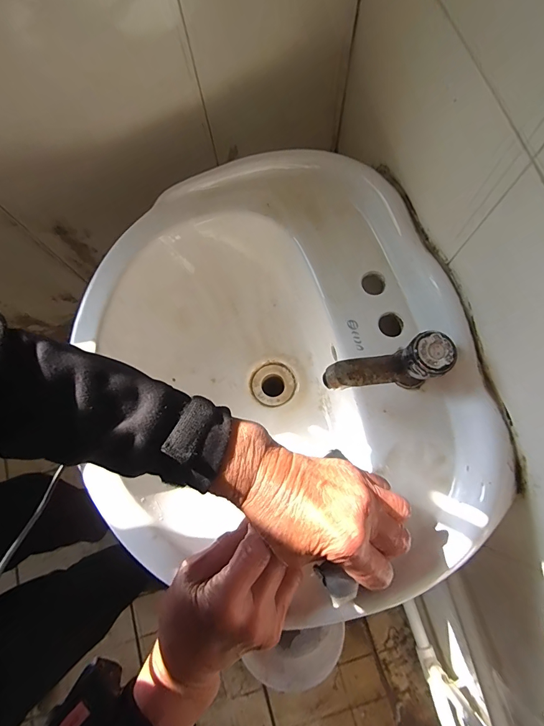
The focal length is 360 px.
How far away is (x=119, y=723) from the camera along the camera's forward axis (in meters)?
0.287

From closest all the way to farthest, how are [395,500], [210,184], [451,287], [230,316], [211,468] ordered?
1. [211,468]
2. [395,500]
3. [451,287]
4. [210,184]
5. [230,316]

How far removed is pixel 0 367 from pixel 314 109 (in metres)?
0.509

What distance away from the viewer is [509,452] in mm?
332

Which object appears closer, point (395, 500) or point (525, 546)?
point (395, 500)

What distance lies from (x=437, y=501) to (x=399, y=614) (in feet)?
2.859

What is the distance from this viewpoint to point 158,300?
0.481m

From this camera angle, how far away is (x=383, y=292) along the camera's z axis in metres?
0.410

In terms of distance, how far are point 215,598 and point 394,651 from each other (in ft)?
3.209

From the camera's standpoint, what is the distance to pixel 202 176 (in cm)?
44.4

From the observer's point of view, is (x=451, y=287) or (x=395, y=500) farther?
(x=451, y=287)

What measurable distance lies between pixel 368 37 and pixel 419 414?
42.3cm

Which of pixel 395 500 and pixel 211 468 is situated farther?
pixel 395 500

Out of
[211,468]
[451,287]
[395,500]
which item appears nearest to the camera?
[211,468]

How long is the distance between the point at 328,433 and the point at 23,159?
0.514 metres

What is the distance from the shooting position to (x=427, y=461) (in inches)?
14.42

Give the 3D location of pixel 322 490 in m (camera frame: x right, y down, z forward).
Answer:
(0.039, 0.098, 0.281)

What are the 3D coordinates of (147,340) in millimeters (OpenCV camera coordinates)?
(-166, -30, 488)

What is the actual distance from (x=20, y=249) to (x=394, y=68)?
59.5 cm

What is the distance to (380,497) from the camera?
0.296 meters

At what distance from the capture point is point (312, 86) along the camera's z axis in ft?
1.589

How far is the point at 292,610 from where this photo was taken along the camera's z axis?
0.331 meters

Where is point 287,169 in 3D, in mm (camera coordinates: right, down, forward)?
(19, -229, 432)
